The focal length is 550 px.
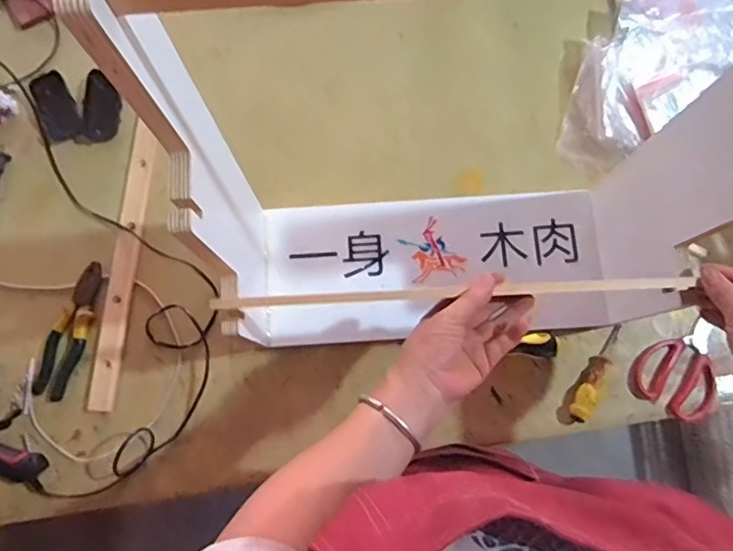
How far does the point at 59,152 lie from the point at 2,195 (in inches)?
4.06

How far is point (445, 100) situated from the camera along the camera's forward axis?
32.99 inches

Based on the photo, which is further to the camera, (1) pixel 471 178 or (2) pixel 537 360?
(1) pixel 471 178

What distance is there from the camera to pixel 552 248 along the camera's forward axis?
2.550 ft

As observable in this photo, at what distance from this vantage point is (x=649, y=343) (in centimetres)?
76.4

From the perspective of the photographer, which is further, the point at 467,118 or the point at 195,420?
the point at 467,118

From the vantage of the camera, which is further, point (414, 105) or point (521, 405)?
point (414, 105)

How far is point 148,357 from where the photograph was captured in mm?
753

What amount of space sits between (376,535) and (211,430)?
49.2 centimetres

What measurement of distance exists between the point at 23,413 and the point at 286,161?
1.677ft

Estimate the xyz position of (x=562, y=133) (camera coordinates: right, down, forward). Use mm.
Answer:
(297, -215, 833)

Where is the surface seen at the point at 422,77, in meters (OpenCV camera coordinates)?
(0.084, -0.298, 0.829)

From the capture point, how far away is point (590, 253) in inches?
30.45

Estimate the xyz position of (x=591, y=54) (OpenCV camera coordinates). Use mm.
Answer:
(332, -326, 811)

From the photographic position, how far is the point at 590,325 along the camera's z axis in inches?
30.33

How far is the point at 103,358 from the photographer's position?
0.75 meters

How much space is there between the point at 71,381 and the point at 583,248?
0.73 m

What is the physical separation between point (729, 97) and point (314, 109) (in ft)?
1.80

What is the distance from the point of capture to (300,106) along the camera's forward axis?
860 millimetres

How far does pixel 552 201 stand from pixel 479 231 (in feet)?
0.37

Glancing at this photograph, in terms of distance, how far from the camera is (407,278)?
0.77 meters
